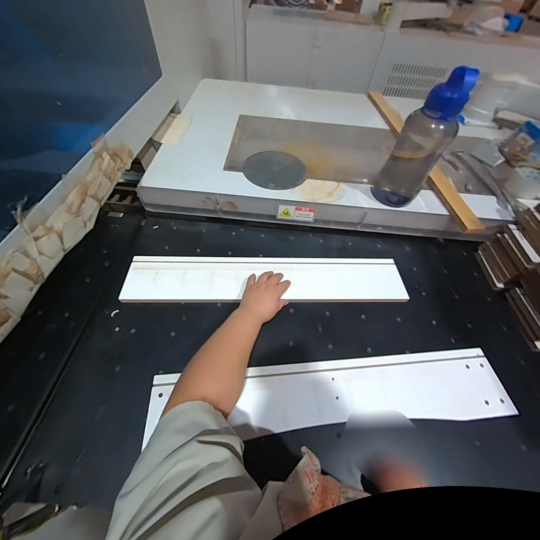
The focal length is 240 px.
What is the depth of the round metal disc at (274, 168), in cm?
67.4
